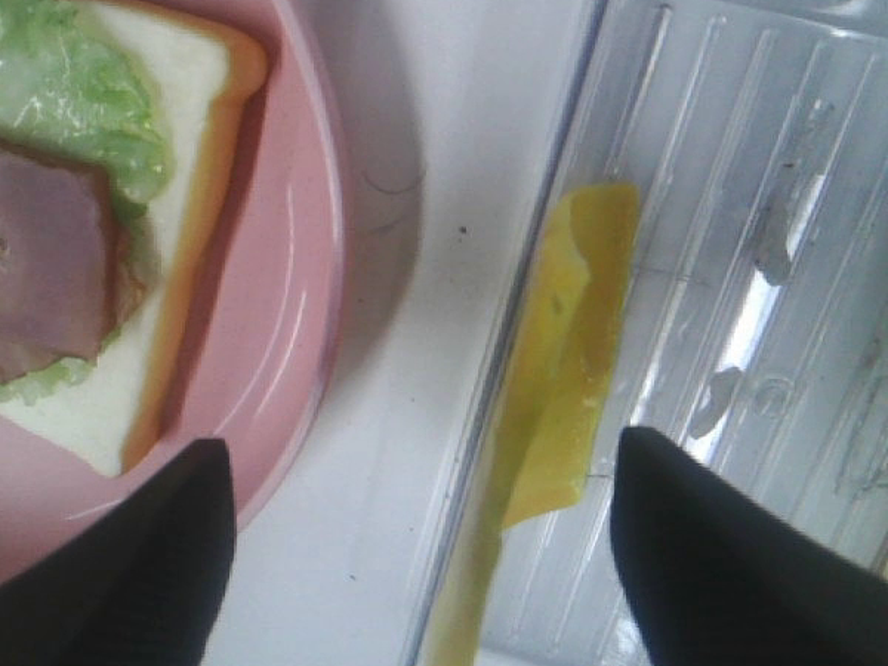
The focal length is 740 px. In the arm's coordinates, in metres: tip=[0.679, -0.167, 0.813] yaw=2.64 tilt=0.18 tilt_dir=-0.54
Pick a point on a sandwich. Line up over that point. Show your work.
Sandwich: at (93, 105)
Where the gripper would land: (459, 324)
Gap right in the picture ≈ -0.076 m
Gap up in the picture ≈ 0.053 m
Picture right, in the arm's axes = (cos(yaw), sin(yaw)) = (cos(2.64), sin(2.64)) = (-0.877, 0.481)
Picture up, in the arm's axes = (-sin(yaw), cos(yaw)) = (-0.481, -0.877)
Move = gap right × picture right + gap up × picture up = -0.076 × (-0.877, 0.481) + 0.053 × (-0.481, -0.877) = (0.041, -0.083) m
New position = tip + move = (0.679, -0.167) + (0.041, -0.083) = (0.720, -0.250) m
Length of the move = √(0.041² + (-0.083)²) = 0.093 m
Already lined up (within 0.02 m)? 0.093 ≥ 0.02, so no
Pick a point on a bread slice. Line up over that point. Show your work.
Bread slice: at (202, 68)
Where the gripper would land: (459, 324)
Gap right in the picture ≈ -0.054 m
Gap up in the picture ≈ 0.061 m
Picture right, in the arm's axes = (cos(yaw), sin(yaw)) = (cos(2.64), sin(2.64)) = (-0.877, 0.481)
Picture up, in the arm's axes = (-sin(yaw), cos(yaw)) = (-0.481, -0.877)
Move = gap right × picture right + gap up × picture up = -0.054 × (-0.877, 0.481) + 0.061 × (-0.481, -0.877) = (0.018, -0.079) m
New position = tip + move = (0.679, -0.167) + (0.018, -0.079) = (0.697, -0.246) m
Length of the move = √(0.018² + (-0.079)²) = 0.081 m
Already lined up (within 0.02 m)? 0.081 ≥ 0.02, so no
